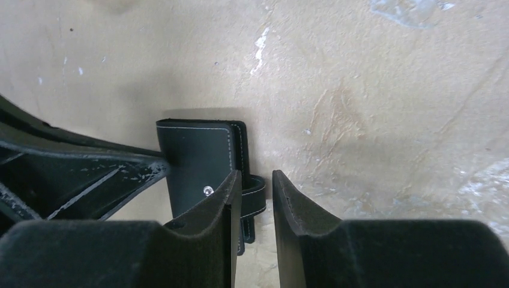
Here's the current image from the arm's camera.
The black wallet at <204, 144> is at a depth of 19 cm.
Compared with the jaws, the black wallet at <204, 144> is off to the left.
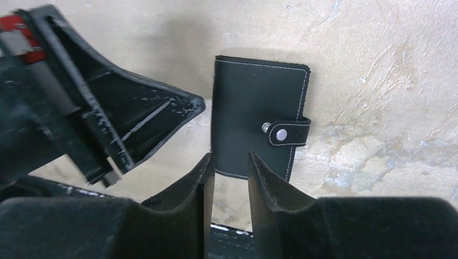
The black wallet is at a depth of 19 cm.
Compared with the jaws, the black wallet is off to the right.
